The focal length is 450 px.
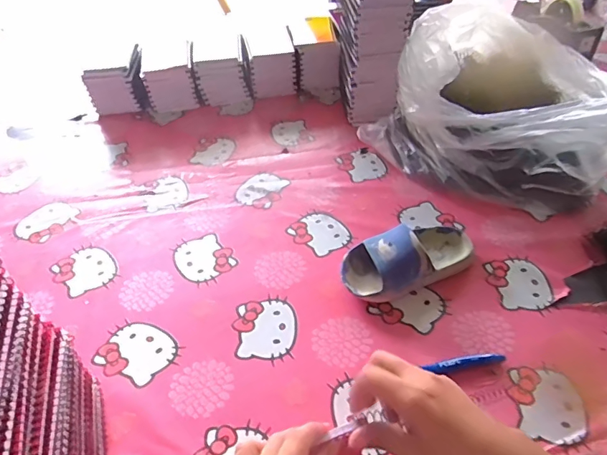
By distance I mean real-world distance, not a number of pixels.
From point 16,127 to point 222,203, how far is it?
0.491 metres

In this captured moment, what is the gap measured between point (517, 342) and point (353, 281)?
19.7 centimetres

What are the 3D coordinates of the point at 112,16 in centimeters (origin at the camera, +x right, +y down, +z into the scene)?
(-78.3, -86.9, 183.0)

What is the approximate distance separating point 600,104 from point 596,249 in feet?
0.681

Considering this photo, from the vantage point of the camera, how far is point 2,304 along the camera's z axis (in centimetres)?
31.5

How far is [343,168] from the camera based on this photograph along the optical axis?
74.5 centimetres

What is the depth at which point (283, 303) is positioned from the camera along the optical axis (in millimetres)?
561

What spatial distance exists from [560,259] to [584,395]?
0.188 m

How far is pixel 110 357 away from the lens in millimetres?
518

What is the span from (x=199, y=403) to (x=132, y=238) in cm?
27.2

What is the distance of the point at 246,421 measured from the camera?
1.520 ft

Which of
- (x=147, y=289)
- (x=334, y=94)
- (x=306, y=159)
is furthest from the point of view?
(x=334, y=94)

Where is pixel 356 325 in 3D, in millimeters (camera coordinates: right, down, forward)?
(62, 115, 536)

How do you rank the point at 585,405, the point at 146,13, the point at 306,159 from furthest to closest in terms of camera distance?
the point at 146,13 → the point at 306,159 → the point at 585,405

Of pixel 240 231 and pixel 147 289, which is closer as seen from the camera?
pixel 147 289

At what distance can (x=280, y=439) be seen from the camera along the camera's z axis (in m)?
0.355

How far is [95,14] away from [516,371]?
198.6cm

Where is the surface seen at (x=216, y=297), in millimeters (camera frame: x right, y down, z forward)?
(-109, 87, 572)

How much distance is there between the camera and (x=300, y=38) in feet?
4.947

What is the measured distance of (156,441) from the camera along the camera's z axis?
451 mm

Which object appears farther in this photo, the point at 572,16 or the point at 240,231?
the point at 572,16

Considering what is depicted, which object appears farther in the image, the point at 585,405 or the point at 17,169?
the point at 17,169

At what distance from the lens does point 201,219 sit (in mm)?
669
